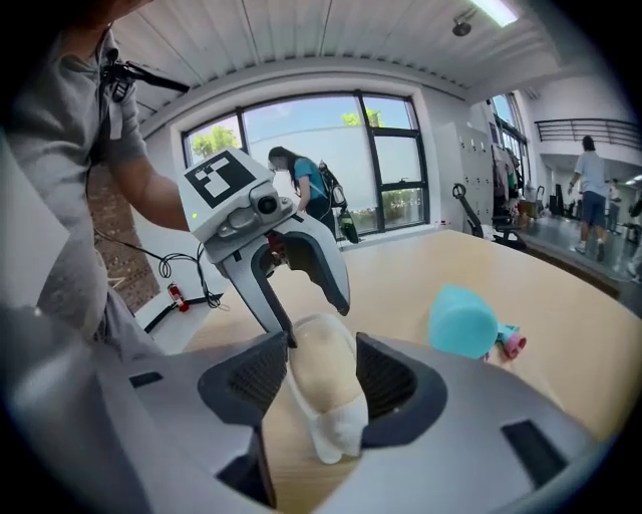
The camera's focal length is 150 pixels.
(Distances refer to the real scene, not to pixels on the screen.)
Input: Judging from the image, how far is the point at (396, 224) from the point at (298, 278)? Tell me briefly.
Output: I'd say 7.7 feet.
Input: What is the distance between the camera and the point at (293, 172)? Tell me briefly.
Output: The camera is 3.9 feet from the point at (293, 172).
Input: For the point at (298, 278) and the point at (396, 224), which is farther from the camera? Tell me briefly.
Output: Farther: the point at (396, 224)
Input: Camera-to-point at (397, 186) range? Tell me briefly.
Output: About 6.7 feet.
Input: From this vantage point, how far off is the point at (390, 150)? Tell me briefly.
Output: 6.0 feet or so.
